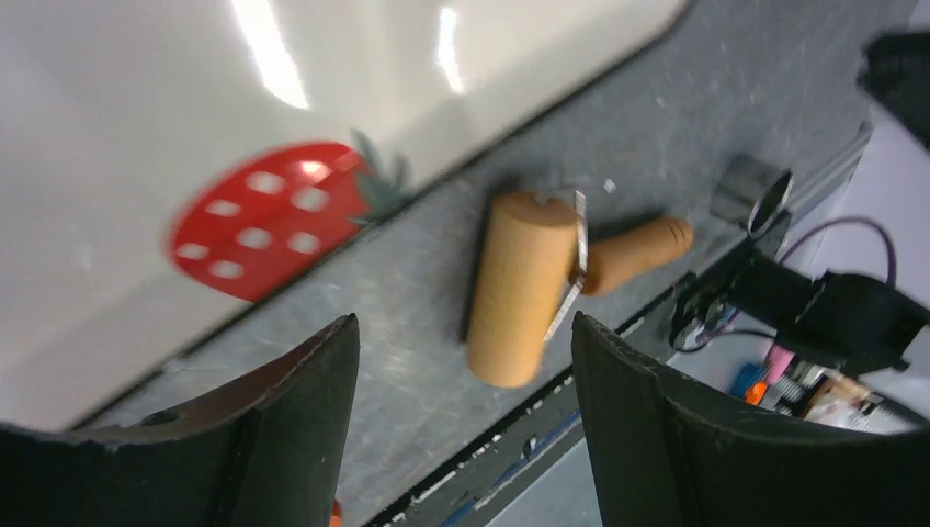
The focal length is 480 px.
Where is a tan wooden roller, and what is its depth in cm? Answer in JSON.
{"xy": [531, 242], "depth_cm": 20.5}
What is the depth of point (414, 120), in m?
0.175
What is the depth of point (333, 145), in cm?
16.0
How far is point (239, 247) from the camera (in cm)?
15.5
